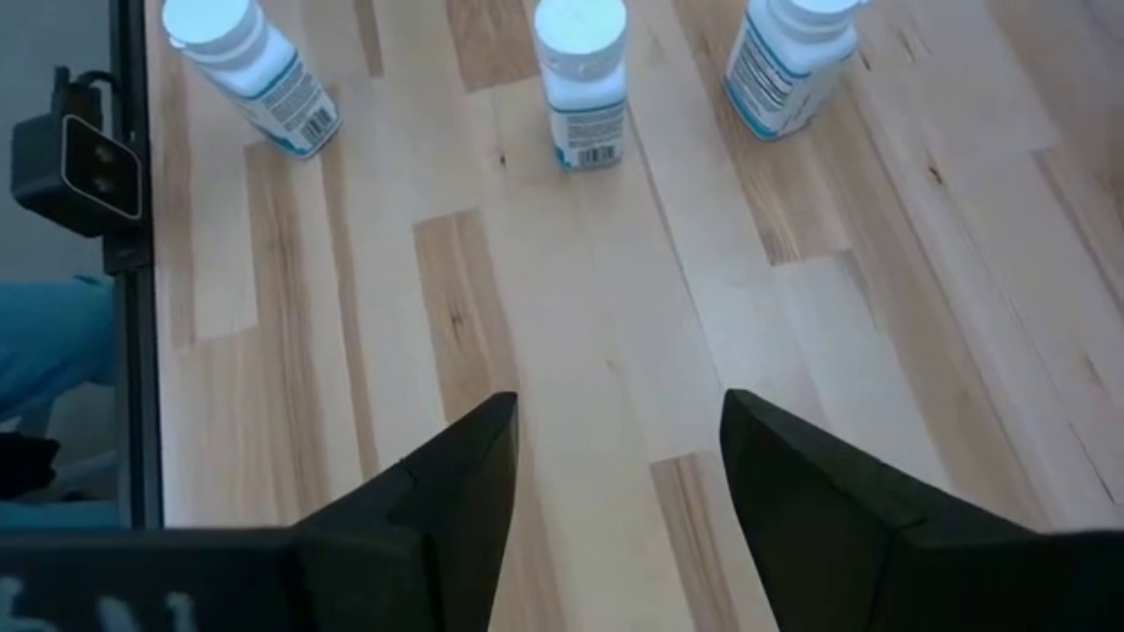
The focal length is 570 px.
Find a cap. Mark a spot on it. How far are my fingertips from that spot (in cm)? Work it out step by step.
Where the fingertips would meet: at (624, 418), depth ≈ 10.9 cm
Cap: at (594, 32), depth ≈ 23.7 cm
Forward = object depth - fingertip depth = 23.7 - 10.9 = 12.8 cm
Right of the fingertips ≈ 0.0 cm
Down from the fingertips ≈ -13.8 cm
Straight-line distance = √(forward² + right² + down²) = √(12.8² + 0.0² + (-13.8)²) = 18.8 cm
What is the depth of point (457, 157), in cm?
31.8
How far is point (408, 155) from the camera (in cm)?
31.9
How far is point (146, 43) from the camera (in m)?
0.35
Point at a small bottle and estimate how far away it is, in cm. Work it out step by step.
Pixel: (223, 35)
Edge pixels: (225, 94), (282, 34)
Span in pixels = √((282 - 225)² + (94 - 34)²) = 83 px
Physical span ≈ 3.9 cm
Depth = focal length × physical span / span in pixels = 570 × 3.9 / 83 = 26.8 cm
